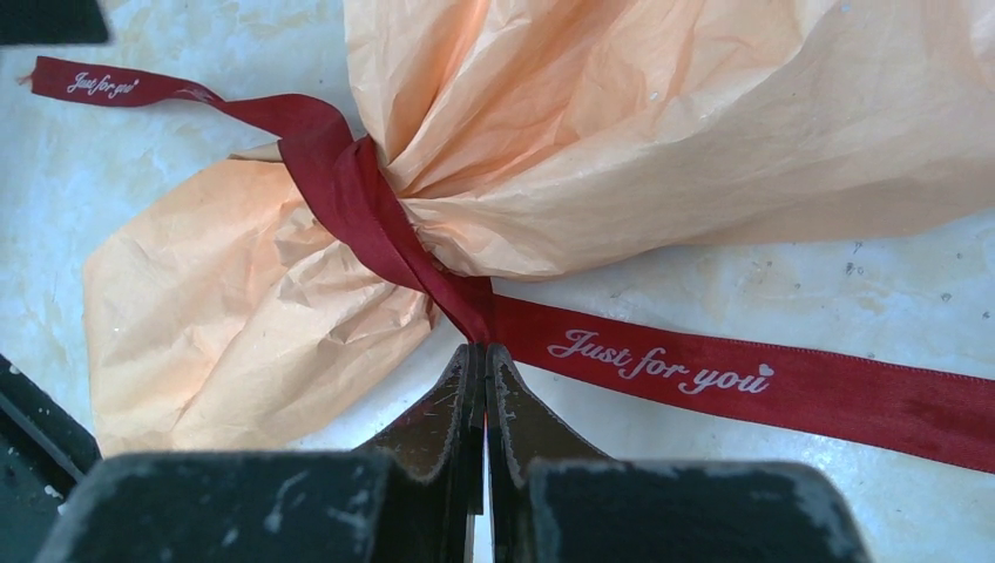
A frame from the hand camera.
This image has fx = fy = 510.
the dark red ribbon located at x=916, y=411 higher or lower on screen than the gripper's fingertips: lower
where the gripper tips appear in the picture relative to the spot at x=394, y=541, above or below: above
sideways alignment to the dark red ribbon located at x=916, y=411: 125 mm right
